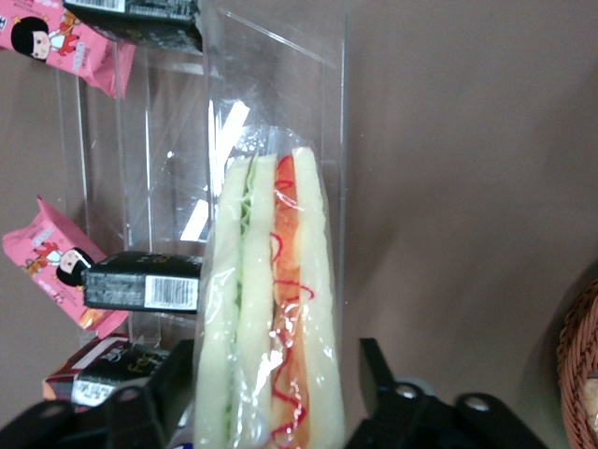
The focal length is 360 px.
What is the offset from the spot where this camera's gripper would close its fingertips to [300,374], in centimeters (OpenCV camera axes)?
(0.9, -0.2, -3.2)

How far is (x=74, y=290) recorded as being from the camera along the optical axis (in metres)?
0.299

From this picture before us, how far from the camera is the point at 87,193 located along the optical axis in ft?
1.158

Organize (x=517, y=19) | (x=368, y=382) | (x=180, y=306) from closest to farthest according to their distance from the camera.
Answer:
(x=368, y=382) → (x=180, y=306) → (x=517, y=19)

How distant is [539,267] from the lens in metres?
0.359

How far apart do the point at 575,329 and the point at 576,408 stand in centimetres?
7.0

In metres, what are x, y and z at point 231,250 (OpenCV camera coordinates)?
(-0.031, 0.011, 0.158)

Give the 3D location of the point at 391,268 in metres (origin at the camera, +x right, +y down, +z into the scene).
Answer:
(0.088, 0.044, 0.361)

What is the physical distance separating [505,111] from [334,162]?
0.169 meters

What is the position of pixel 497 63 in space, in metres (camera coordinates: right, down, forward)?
(0.181, -0.151, 0.333)

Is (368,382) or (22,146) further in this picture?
(22,146)

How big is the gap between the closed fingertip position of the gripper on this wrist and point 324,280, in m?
0.036

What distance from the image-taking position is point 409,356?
1.226 feet

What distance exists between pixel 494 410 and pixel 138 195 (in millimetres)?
344

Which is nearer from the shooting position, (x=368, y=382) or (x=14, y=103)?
(x=368, y=382)

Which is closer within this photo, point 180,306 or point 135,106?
point 180,306

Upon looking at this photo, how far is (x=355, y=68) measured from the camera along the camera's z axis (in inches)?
13.18

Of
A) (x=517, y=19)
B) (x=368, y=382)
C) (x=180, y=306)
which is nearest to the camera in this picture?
(x=368, y=382)

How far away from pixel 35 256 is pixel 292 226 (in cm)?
25.4

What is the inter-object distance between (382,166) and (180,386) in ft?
0.904

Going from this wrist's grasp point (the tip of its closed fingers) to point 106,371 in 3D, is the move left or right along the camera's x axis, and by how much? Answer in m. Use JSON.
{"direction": "left", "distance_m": 0.119}

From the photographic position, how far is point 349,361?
1.229 feet

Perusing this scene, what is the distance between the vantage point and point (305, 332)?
0.433ft

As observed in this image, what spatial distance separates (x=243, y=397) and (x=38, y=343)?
37.0 cm

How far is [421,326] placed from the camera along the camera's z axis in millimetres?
369

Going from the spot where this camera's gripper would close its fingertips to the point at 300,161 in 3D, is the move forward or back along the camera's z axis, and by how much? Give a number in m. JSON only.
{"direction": "forward", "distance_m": 0.033}

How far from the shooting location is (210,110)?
0.767 feet
